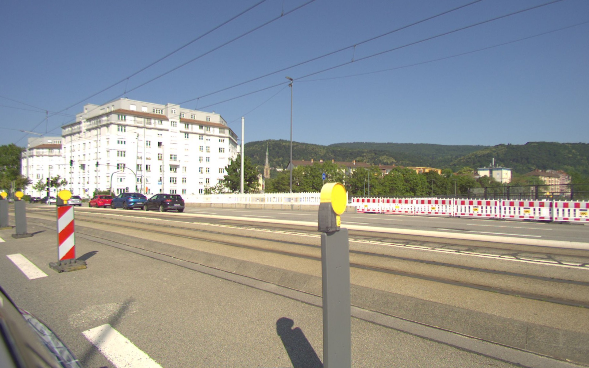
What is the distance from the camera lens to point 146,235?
877cm

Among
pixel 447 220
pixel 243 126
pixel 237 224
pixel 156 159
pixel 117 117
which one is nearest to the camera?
pixel 237 224

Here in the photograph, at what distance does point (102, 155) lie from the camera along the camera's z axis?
235 ft

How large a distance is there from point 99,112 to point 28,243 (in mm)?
84625

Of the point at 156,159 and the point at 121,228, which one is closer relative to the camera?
the point at 121,228

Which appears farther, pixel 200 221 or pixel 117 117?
pixel 117 117

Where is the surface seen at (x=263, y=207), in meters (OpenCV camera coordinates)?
(-2.35, 2.17, 27.51)

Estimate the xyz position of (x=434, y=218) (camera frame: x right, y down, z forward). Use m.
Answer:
(8.28, 1.98, 17.56)

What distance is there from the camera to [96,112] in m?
79.0

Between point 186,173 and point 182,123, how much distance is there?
41.4 feet

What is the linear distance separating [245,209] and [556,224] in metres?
22.4

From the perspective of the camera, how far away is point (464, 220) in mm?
16538

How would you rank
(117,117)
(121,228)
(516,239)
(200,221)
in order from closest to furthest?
(516,239), (121,228), (200,221), (117,117)

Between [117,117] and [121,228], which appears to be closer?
[121,228]

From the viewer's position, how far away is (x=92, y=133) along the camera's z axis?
247 feet

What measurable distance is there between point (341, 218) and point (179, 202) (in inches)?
494

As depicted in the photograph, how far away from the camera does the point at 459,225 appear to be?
13.1 metres

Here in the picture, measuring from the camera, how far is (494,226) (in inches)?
511

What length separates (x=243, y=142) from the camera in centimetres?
3442

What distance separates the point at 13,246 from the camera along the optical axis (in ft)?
27.5

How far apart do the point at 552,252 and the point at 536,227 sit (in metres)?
8.13

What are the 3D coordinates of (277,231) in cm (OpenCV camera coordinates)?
(-38, 147, 952)

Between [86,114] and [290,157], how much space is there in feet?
239
